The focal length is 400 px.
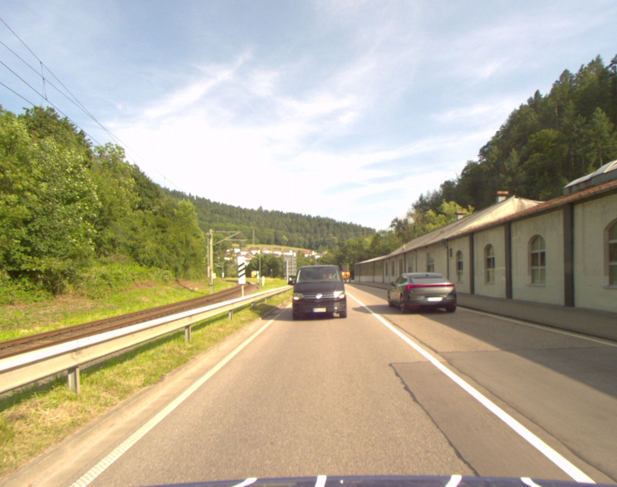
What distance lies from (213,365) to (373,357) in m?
3.22

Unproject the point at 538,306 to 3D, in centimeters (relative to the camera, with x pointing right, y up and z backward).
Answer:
(982, -271, -1642)

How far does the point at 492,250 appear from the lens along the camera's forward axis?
2156cm

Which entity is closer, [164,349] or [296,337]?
[164,349]

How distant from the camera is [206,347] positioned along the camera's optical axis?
8830mm

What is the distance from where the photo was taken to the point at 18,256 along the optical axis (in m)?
22.4

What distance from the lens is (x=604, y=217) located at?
12.8 meters

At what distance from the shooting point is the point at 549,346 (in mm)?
8348

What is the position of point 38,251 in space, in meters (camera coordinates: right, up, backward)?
(-15.46, -0.58, -23.52)

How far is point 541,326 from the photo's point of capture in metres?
10.7

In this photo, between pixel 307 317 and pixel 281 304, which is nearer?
pixel 307 317

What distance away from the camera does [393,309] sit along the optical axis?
17.8 m

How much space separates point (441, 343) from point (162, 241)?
52460mm

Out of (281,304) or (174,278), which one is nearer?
(281,304)

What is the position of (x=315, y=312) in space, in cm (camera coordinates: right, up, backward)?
(27, -233, -1308)

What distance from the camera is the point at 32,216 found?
22.7 m

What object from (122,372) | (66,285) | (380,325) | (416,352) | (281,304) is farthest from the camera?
(66,285)

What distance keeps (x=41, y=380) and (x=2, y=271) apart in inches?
848

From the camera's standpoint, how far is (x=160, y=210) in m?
65.4

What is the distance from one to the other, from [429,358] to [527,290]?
12370 millimetres

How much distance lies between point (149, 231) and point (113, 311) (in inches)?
1258

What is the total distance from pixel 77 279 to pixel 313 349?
2584 cm

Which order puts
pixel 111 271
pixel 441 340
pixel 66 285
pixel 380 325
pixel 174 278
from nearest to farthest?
1. pixel 441 340
2. pixel 380 325
3. pixel 66 285
4. pixel 111 271
5. pixel 174 278
